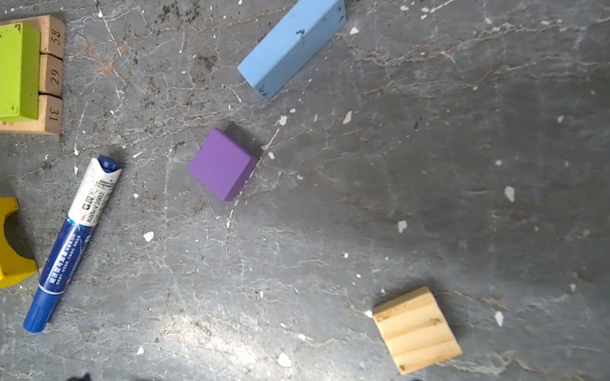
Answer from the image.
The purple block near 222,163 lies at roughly 19.8 centimeters from the camera.
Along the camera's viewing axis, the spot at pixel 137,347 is 22.0 centimeters out.
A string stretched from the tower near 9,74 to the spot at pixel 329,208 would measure 22.9 centimeters.
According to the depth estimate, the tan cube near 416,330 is 18.0 centimeters from the camera.
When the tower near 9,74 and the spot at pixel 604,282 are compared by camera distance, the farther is the tower near 9,74.
